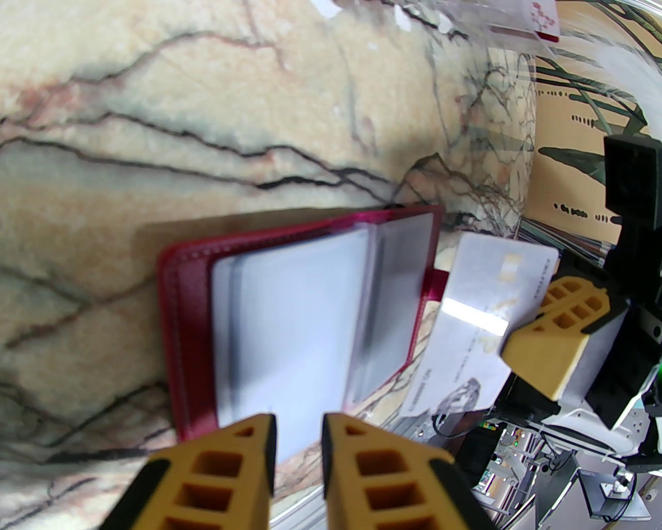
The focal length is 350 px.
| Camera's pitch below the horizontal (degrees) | 36° |
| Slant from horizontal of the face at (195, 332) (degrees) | 7° |
